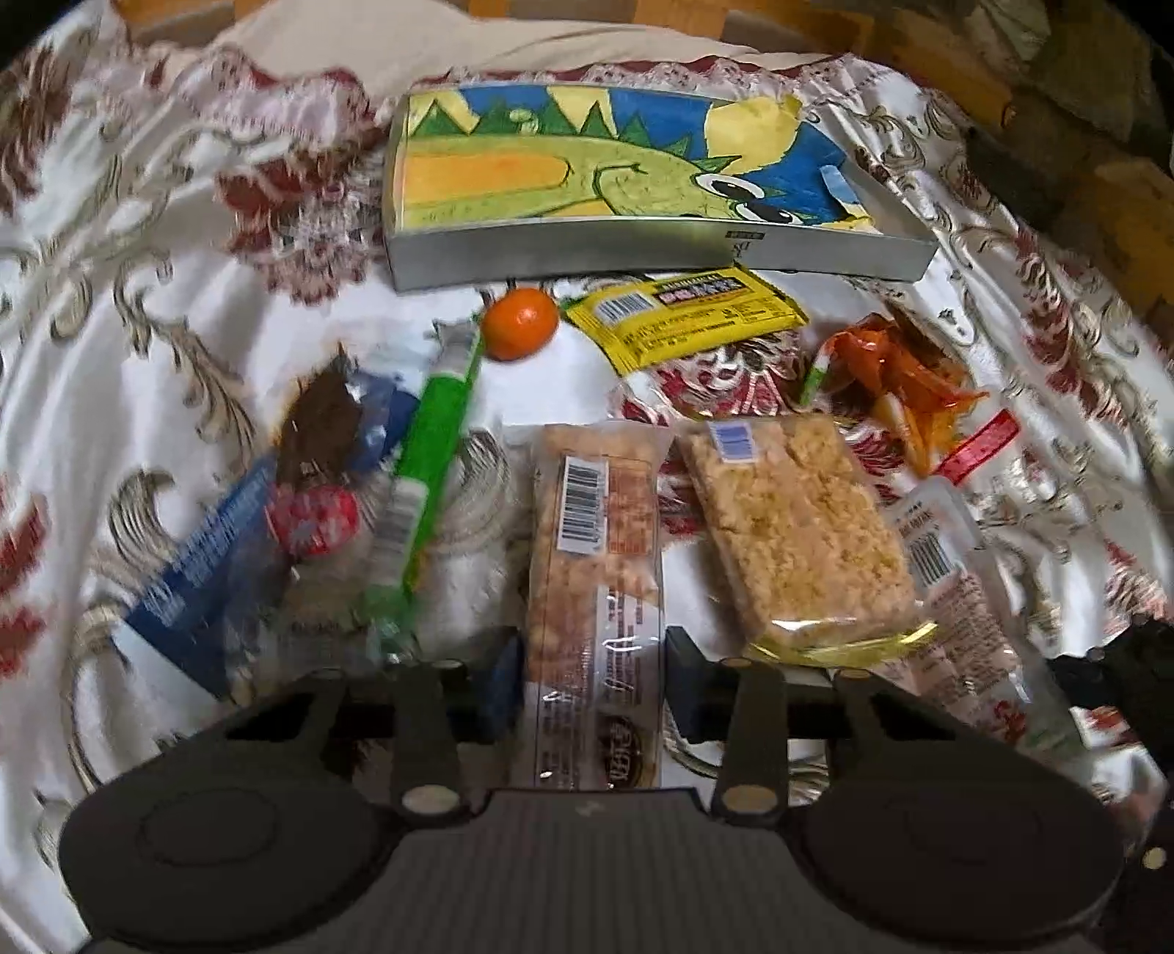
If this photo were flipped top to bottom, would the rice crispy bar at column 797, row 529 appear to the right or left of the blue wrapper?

right

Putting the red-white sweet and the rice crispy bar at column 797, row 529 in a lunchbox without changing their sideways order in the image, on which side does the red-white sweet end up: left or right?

left

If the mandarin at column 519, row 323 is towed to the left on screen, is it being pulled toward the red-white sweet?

yes

